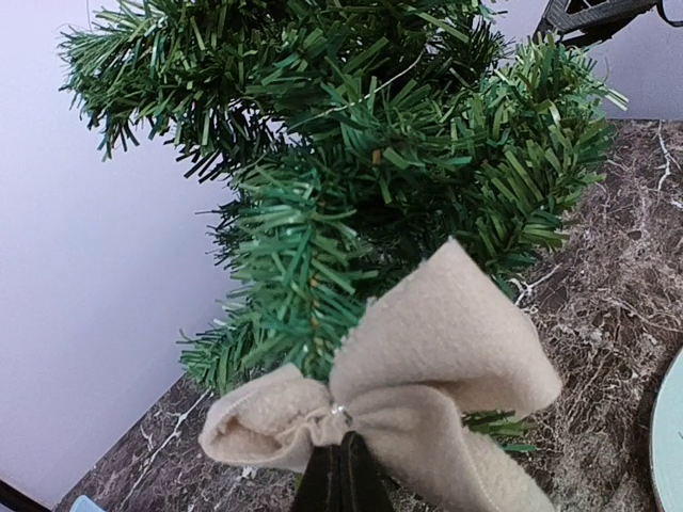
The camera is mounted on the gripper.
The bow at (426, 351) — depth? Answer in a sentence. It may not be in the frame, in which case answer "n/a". That's 7.6 cm.
